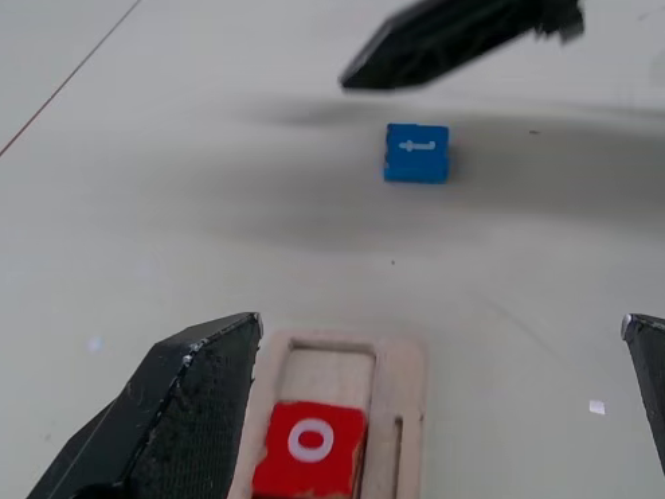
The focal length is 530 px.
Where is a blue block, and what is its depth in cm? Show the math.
Pixel: (417, 149)
Edges: (387, 153), (446, 153)
Span in pixels = 446 − 387 = 59 px
Real span ≈ 2.7 cm
Distance from the camera = focal length × real span ÷ span in pixels = 530 × 2.7 ÷ 59 = 24.3 cm
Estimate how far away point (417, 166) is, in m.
0.245
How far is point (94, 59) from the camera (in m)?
0.307
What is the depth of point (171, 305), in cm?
20.8
